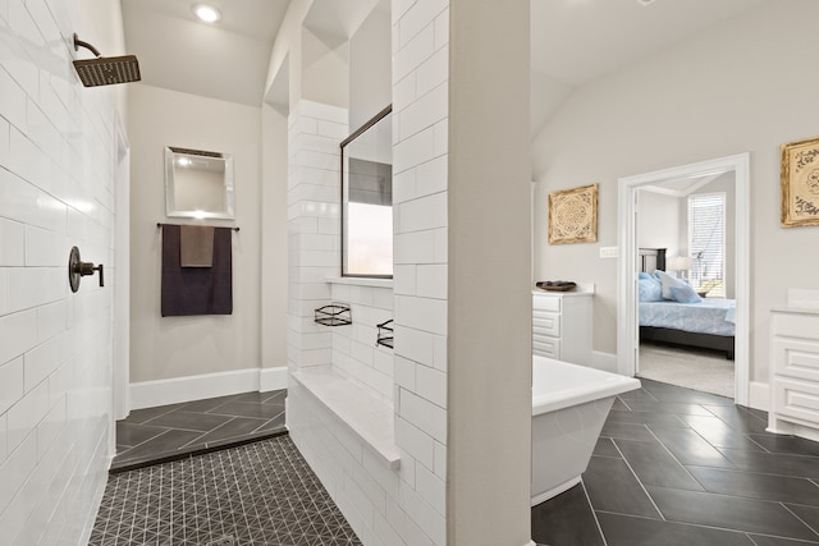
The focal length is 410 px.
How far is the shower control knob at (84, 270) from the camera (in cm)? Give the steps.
Endpoints: (75, 245), (75, 293)
Actual size ≈ 16.1 cm
Size in the image = 293 − 245 = 48 px
Distance from the camera = focal length × actual size / size in the image = 410 × 16.1 / 48 = 137.5 cm
